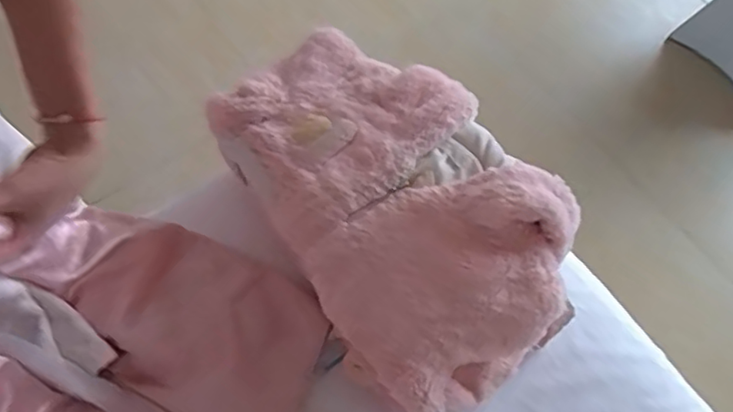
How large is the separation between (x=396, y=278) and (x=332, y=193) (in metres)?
0.10

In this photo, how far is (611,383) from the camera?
745 mm

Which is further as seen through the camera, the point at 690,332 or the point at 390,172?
the point at 690,332

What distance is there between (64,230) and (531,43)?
1332mm

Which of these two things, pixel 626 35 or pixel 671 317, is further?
pixel 626 35

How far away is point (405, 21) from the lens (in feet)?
5.30

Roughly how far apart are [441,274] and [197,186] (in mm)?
846

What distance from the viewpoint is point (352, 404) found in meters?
0.69

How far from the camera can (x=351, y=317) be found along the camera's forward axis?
0.59 m

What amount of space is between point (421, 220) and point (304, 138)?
0.15 metres

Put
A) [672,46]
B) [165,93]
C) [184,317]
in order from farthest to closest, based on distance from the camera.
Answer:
[672,46], [165,93], [184,317]

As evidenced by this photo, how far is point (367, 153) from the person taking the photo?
0.62m

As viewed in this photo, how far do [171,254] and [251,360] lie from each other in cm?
15.2

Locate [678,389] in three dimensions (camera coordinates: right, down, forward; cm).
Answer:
(38.5, 22.6, 76.1)

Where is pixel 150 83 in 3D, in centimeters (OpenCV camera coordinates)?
(-49.8, -28.3, 138.7)

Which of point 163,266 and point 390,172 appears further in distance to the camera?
point 163,266

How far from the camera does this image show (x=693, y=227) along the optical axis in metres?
1.46

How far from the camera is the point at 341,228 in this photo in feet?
1.94

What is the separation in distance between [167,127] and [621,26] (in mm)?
1185

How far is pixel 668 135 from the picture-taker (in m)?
1.56

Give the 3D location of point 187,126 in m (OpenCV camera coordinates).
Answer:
(-0.405, -0.180, 1.363)

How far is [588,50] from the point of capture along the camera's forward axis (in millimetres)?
1641

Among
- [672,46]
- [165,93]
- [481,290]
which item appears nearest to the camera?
[481,290]
